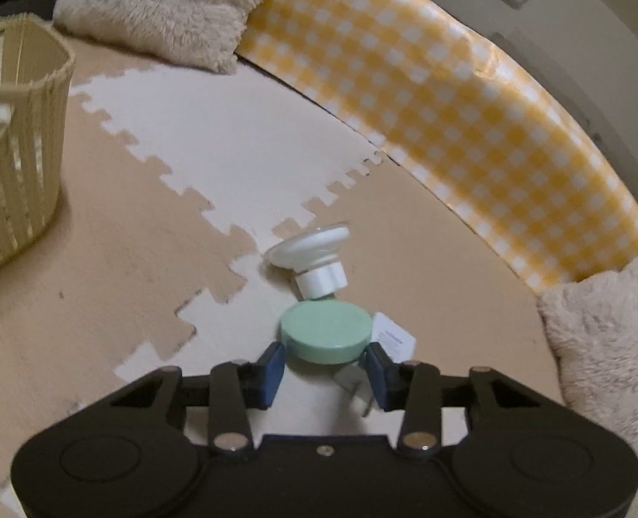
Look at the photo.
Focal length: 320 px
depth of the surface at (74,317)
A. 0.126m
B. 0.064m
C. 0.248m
A.
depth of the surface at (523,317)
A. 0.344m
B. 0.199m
A.
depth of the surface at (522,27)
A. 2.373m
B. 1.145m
B.
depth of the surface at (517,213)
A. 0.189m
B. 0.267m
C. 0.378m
C.
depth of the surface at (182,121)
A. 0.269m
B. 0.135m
A.
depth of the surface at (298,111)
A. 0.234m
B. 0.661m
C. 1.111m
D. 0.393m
D.
